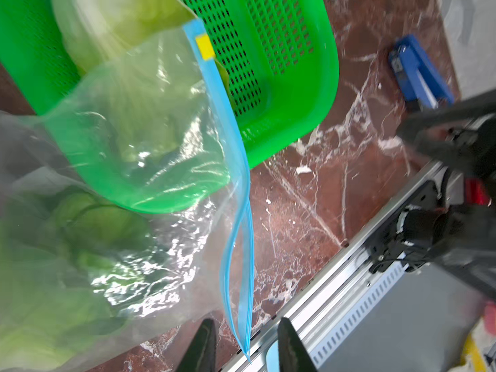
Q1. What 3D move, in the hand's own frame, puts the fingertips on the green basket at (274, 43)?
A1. right by 31 millimeters, up by 125 millimeters, forward by 268 millimeters

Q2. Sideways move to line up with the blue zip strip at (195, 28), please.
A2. left by 37 millimeters

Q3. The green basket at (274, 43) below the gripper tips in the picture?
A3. no

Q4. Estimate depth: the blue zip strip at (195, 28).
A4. approx. 158 millimeters

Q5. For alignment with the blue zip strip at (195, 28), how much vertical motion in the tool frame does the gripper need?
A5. up by 117 millimeters

